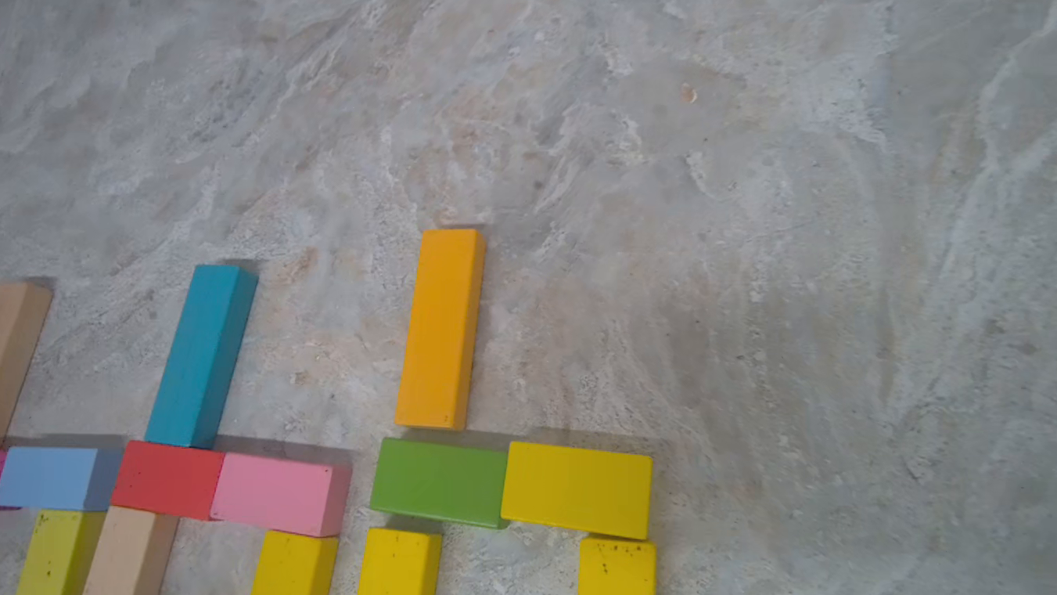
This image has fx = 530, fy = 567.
the green block at pixel x=438, y=482 max extent = 6 cm
sensor-to-long yellow block at pixel x=616, y=580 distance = 21 cm
distance camera to the green block at pixel x=438, y=482 = 23 cm
